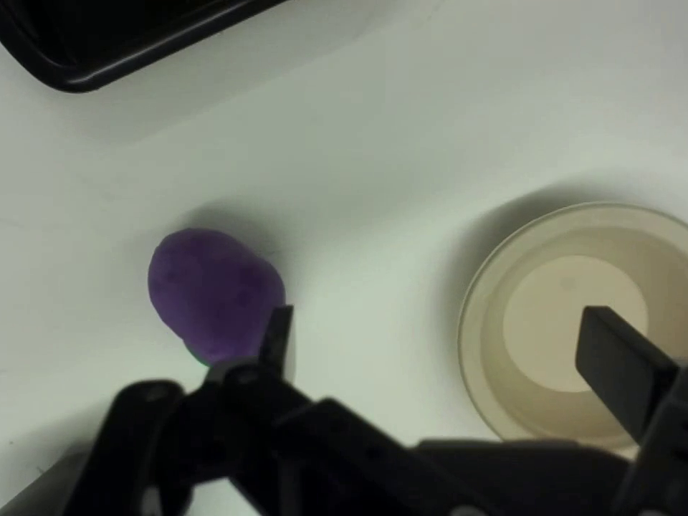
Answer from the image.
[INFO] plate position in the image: (543, 323)
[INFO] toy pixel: (213, 287)
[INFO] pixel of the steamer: No steamer in view.
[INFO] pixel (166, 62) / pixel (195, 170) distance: 6.7 centimeters.
